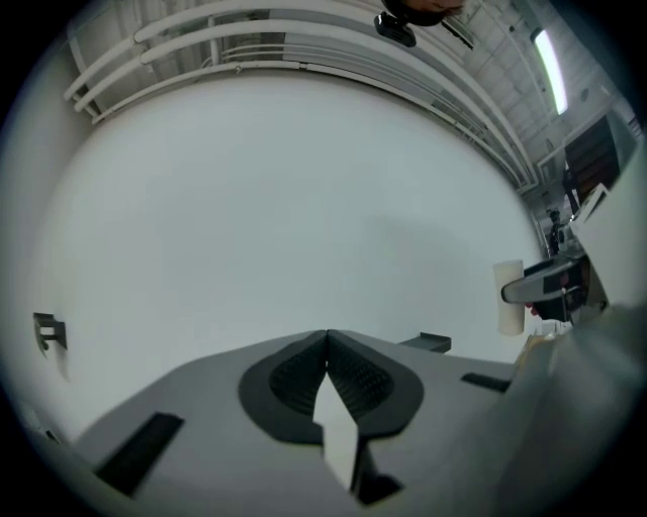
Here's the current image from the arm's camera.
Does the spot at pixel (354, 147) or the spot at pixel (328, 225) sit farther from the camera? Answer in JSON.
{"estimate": "spot at pixel (354, 147)"}
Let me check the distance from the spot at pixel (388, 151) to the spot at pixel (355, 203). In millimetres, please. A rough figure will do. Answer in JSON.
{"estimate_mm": 323}
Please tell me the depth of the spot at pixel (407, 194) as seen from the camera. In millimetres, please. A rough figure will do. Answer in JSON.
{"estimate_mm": 423}
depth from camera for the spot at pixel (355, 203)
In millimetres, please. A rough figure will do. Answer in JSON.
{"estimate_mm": 363}
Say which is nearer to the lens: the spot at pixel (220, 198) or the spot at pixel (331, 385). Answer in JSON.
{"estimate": "spot at pixel (331, 385)"}
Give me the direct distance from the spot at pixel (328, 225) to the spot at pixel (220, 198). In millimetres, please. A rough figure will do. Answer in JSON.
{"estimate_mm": 251}
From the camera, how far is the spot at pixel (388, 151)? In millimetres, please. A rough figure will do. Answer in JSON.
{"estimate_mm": 474}
